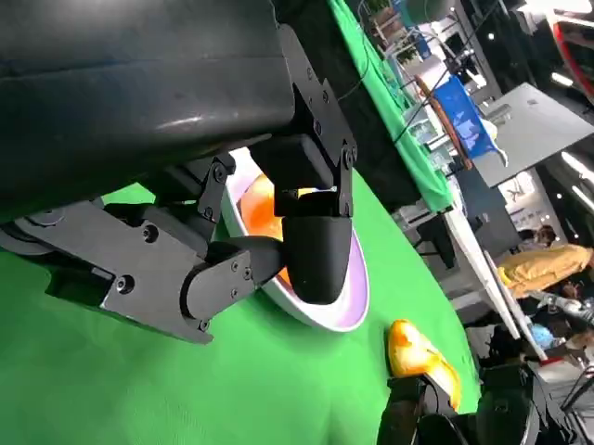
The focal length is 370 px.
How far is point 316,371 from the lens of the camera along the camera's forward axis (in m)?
0.266

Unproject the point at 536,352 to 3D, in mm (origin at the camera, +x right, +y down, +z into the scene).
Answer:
(1566, 865, 2411)

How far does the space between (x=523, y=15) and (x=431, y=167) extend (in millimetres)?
5765

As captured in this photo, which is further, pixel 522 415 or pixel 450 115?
pixel 450 115

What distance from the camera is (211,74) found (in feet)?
0.231

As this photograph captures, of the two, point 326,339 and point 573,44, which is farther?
point 573,44

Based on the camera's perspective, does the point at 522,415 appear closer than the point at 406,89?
Yes

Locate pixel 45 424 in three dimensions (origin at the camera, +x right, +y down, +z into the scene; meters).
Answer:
(-0.087, 0.068, 0.122)

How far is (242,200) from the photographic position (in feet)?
0.899

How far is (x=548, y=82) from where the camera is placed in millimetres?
5493

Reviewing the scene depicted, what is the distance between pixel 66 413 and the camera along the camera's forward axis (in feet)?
0.421

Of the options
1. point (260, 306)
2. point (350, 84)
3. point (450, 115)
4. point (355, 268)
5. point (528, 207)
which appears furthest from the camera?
point (528, 207)

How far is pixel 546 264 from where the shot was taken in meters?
2.606

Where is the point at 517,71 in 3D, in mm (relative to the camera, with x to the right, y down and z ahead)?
(3300, -2344, 5543)

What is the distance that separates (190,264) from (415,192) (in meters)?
1.022

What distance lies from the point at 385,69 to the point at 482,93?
219.22 inches

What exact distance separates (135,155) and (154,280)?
38mm

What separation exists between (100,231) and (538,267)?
3103 millimetres

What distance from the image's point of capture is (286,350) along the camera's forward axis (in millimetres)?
249

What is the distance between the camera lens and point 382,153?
994 millimetres

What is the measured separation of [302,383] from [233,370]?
0.064 m

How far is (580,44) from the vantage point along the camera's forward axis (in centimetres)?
482.3

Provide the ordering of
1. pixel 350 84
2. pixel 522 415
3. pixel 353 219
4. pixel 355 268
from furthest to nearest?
pixel 350 84
pixel 353 219
pixel 355 268
pixel 522 415
